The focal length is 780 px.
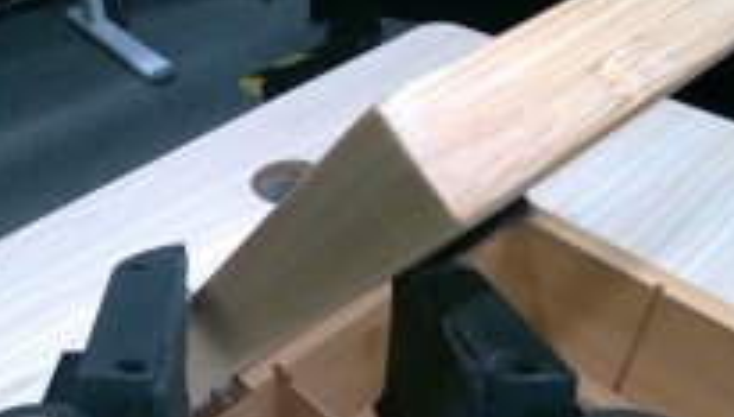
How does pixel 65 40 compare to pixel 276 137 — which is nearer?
pixel 276 137

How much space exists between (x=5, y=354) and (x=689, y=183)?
16.31 inches

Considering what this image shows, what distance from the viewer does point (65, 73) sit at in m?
2.01

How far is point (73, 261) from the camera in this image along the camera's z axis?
0.44m

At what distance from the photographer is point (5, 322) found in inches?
15.59

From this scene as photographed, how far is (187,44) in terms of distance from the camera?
215.8cm

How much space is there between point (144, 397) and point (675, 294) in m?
0.29

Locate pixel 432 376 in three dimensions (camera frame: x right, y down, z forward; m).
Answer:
(0.007, 0.019, 0.090)

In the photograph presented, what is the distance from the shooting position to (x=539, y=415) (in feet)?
0.26

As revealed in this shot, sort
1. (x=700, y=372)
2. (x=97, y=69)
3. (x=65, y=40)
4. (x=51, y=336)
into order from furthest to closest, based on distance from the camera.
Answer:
(x=65, y=40), (x=97, y=69), (x=51, y=336), (x=700, y=372)

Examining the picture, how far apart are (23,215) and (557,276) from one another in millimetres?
1414

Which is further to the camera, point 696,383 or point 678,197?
point 678,197

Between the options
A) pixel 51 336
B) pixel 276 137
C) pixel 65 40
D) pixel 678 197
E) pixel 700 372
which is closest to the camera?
pixel 700 372

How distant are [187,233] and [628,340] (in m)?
0.25

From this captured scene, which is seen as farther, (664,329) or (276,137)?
(276,137)

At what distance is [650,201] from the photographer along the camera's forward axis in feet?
1.63

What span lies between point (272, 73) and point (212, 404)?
1776 mm

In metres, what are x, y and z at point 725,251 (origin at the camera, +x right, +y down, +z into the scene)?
(0.192, 0.025, 0.463)

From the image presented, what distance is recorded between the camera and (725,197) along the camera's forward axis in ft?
1.65

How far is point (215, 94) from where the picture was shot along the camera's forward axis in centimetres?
193.2

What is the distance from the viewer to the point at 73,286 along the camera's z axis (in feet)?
1.38

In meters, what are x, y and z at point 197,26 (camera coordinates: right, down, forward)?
(-0.495, -0.526, 2.241)

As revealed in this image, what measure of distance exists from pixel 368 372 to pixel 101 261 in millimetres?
192
